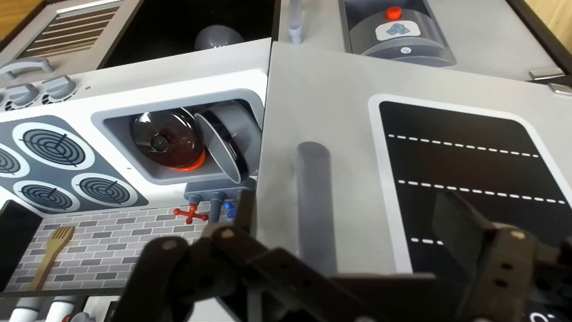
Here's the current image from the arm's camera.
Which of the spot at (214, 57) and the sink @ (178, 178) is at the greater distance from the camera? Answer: the sink @ (178, 178)
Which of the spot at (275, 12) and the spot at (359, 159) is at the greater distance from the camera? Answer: the spot at (275, 12)
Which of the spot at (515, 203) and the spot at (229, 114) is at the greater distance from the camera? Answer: the spot at (229, 114)
